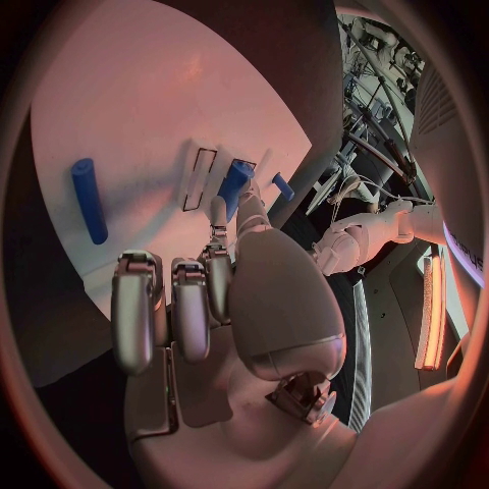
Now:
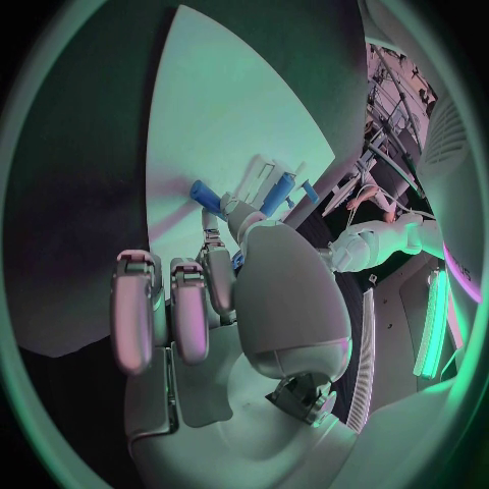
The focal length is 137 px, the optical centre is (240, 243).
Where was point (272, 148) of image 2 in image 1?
[213, 128]
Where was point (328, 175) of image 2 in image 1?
[306, 169]
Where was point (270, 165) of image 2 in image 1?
[209, 151]
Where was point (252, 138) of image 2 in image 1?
[173, 116]
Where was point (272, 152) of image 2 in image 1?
[215, 134]
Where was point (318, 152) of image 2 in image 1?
[288, 137]
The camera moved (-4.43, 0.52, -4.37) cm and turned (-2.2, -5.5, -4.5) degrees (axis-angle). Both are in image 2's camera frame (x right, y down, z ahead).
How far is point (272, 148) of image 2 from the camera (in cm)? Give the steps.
In image 1: (213, 128)
Lens distortion: too large to triangulate
Depth by eye ≈ 14.3 cm
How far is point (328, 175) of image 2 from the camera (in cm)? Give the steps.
In image 1: (306, 169)
Lens distortion: too large to triangulate
Depth by eye ≈ 37.1 cm
